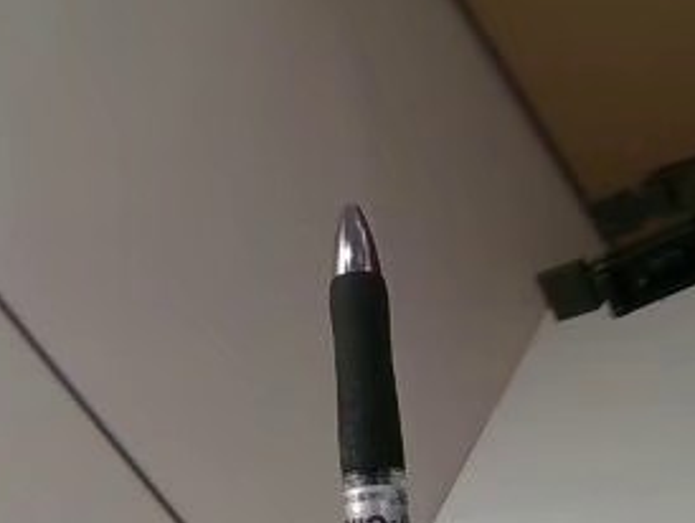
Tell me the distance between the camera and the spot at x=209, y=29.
69.0 centimeters

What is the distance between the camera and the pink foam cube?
no pink foam cube in view

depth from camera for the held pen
17.8 centimeters

